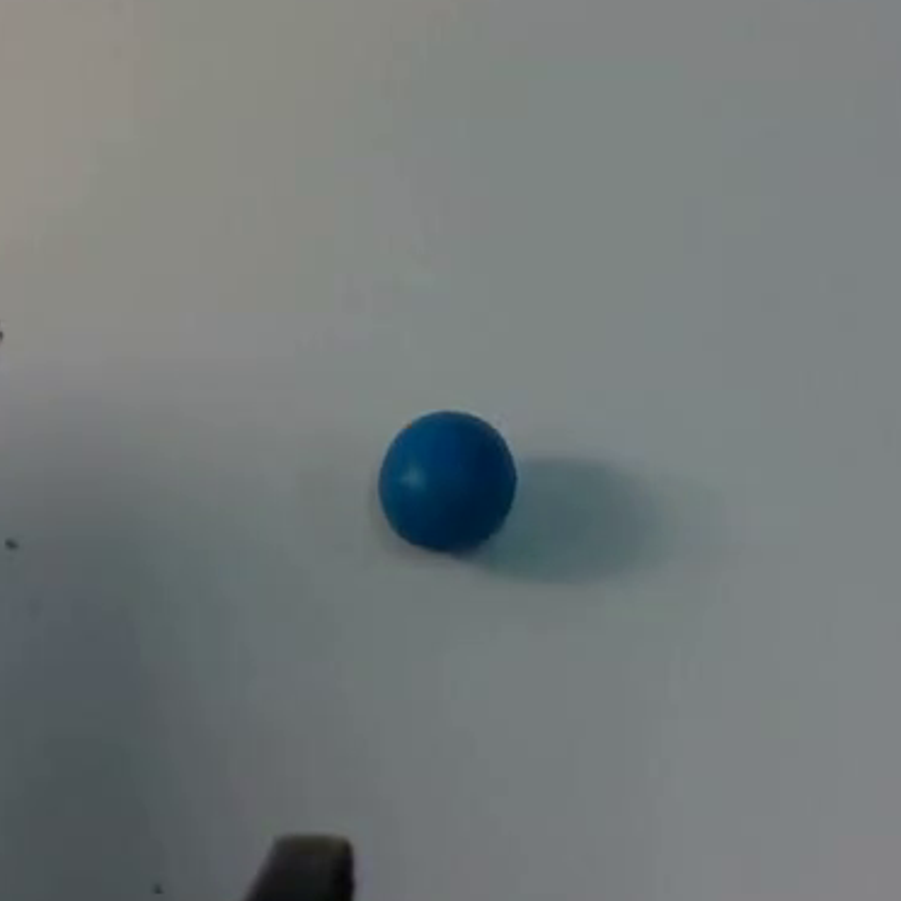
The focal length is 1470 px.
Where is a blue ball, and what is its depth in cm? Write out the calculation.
Position in the image: (449, 478)
Endpoints: (448, 410), (448, 553)
Size in the image = 553 - 410 = 143 px
Actual size ≈ 4.4 cm
Distance = focal length × actual size / size in the image = 1470 × 4.4 / 143 = 45.2 cm
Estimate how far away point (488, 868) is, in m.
0.435
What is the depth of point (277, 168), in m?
0.537
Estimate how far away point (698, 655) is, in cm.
46.4
